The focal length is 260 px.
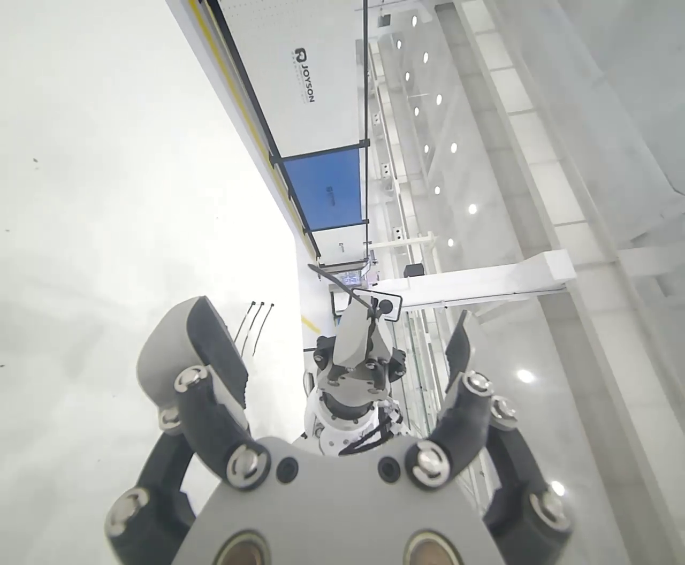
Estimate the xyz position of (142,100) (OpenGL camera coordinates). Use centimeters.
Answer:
(-18.9, 19.1, -22.7)

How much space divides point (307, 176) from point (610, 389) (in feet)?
11.917

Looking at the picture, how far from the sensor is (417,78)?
186.08 inches

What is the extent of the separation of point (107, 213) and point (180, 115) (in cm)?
18.0

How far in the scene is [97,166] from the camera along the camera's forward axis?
0.180 meters

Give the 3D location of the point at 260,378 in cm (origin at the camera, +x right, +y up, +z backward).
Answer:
(-13.6, -14.2, -43.1)

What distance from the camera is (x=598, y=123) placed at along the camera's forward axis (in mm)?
2219

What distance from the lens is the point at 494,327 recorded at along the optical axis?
12.487 ft

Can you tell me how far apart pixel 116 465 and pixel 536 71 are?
461.6cm

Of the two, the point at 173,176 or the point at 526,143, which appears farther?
the point at 526,143

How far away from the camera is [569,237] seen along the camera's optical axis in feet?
8.111

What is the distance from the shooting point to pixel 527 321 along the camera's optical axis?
321.6 cm

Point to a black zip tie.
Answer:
(342, 284)

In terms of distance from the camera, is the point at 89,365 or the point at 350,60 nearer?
the point at 89,365

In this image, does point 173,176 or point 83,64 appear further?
point 173,176

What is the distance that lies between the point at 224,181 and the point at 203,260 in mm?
152

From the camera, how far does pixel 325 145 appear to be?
235.1 cm

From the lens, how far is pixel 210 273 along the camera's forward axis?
322mm
